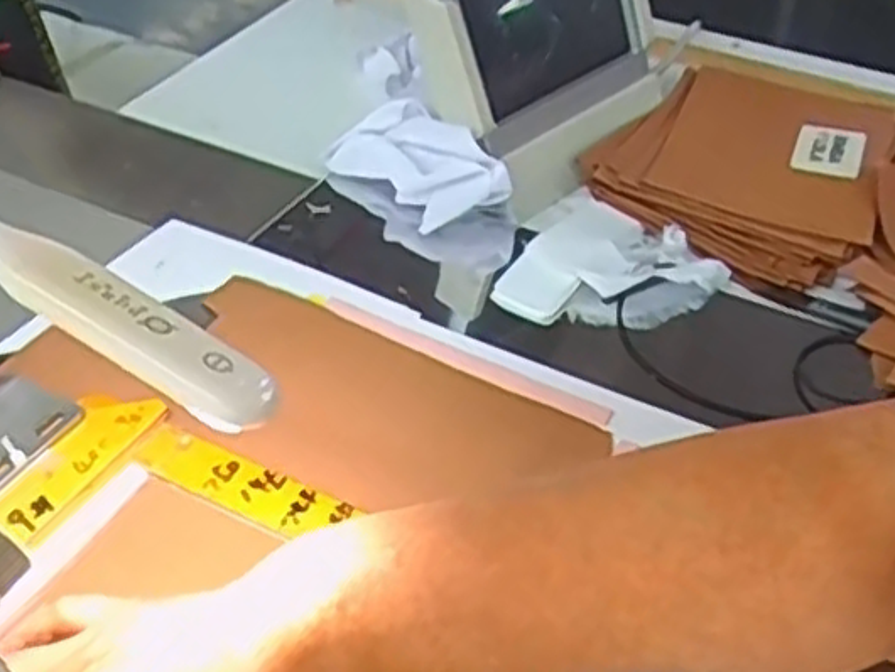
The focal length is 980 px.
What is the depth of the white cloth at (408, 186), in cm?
60.4
